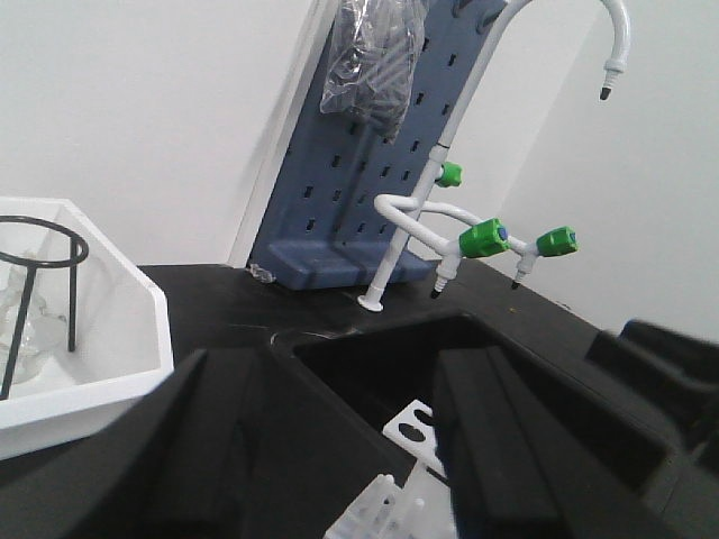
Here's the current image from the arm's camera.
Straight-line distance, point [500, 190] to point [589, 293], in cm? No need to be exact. roughly 33 centimetres
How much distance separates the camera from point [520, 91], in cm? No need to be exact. 124 centimetres, roughly.
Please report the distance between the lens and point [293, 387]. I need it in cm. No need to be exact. I'd say 61 centimetres.
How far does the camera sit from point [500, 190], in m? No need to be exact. 1.42 metres, roughly.
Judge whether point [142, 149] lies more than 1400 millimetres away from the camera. no
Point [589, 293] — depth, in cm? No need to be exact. 133 centimetres.
